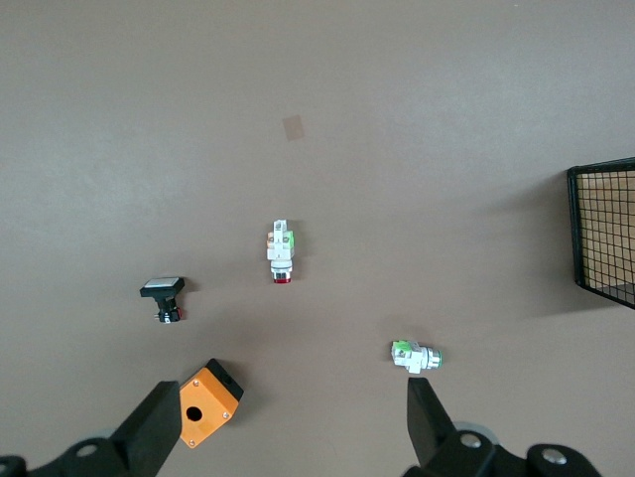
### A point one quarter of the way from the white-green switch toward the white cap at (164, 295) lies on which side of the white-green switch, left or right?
left

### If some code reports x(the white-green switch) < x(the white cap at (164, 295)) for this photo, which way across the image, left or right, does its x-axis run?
left

